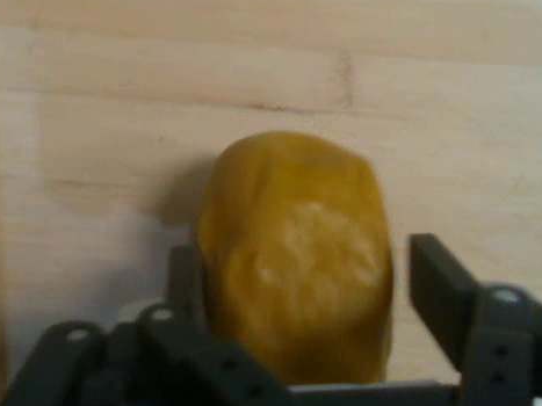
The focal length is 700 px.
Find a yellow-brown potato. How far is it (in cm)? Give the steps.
Position in the image: (294, 244)
Opposite edges: (204, 259), (390, 255)
Size in pixels = √((390 − 204)² + (259 − 255)²) = 186 px
Actual size ≈ 4.6 cm
Distance = focal length × actual size ÷ size in pixels = 700 × 4.6 ÷ 186 = 17.3 cm
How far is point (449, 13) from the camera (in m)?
0.27
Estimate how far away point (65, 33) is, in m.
0.26
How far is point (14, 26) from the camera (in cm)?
25.5
